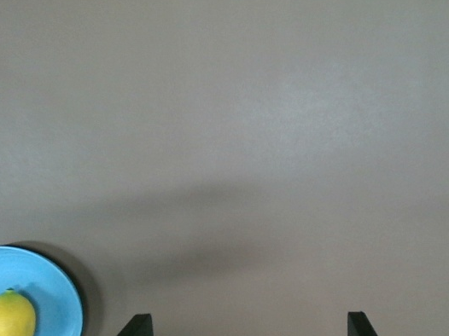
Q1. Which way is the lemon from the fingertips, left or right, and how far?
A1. 32.8 centimetres left.

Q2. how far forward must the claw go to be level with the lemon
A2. 26.1 centimetres.

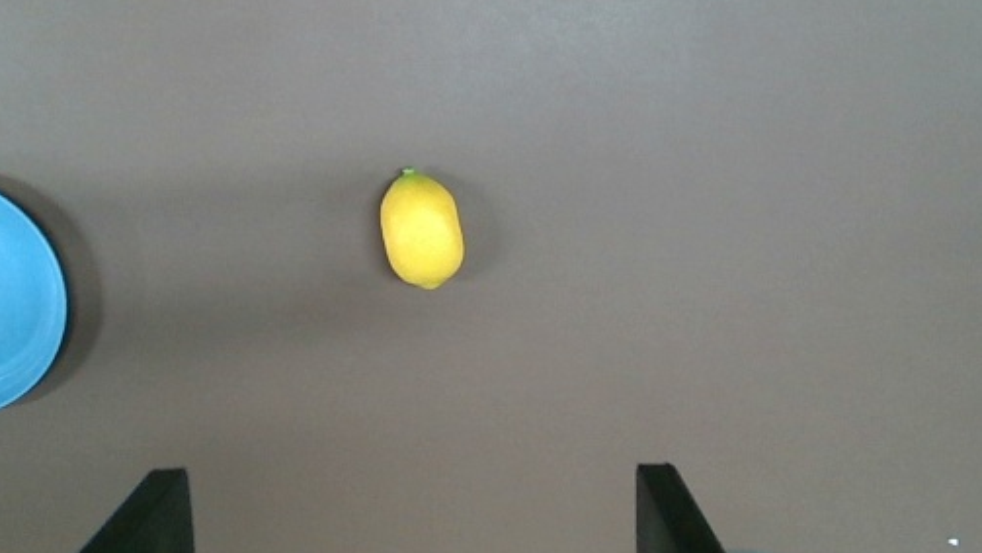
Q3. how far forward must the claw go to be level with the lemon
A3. 38.8 centimetres.

